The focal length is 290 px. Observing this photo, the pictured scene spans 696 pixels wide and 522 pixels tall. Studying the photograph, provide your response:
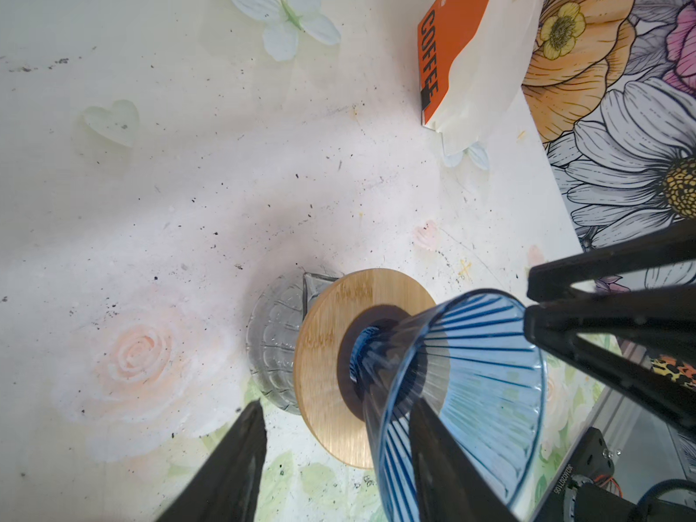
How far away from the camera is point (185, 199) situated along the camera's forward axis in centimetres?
22.4

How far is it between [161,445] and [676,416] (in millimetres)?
268

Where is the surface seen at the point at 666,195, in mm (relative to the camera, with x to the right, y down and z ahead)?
(463, -90, 440)

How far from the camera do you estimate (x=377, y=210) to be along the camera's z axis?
30.7cm

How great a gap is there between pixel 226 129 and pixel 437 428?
253 millimetres

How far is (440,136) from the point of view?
0.360 metres

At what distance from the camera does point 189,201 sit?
225mm

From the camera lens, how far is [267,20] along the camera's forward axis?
0.269m

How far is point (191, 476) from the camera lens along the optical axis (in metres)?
0.212

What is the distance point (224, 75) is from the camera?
246 millimetres

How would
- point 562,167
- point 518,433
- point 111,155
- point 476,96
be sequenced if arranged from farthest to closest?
1. point 562,167
2. point 476,96
3. point 111,155
4. point 518,433

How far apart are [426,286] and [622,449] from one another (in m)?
0.433

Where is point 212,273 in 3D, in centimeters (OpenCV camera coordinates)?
(-10.8, 0.9, 22.9)

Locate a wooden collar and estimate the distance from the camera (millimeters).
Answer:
(328,344), 153 millimeters

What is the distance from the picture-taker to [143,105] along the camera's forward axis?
21.6cm

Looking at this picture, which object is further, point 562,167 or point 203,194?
point 562,167

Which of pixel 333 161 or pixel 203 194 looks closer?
pixel 203 194

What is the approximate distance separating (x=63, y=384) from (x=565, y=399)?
1.803 feet
